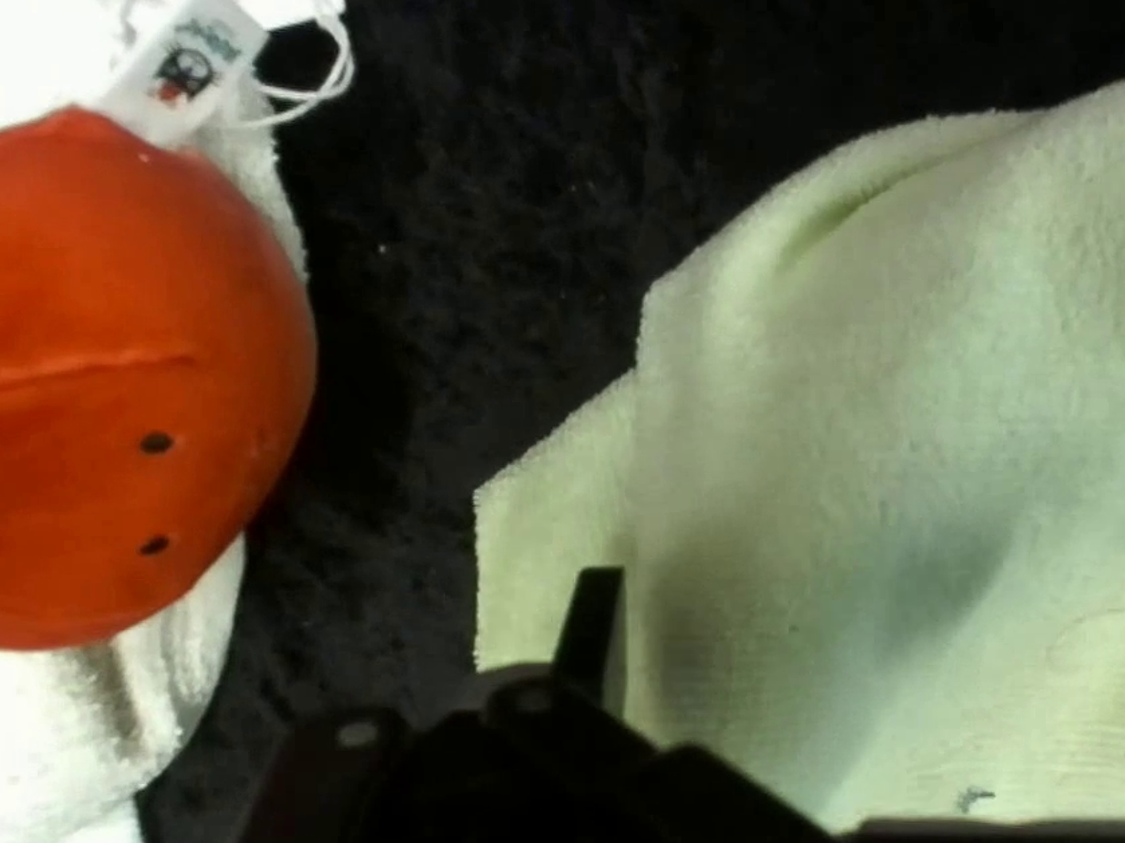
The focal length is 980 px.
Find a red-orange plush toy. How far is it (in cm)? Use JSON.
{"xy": [61, 382], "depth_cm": 12.8}
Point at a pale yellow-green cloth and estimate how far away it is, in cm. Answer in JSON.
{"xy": [1025, 315], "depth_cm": 16.7}
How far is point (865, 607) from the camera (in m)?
0.167
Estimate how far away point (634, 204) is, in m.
0.209
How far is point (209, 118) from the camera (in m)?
0.165
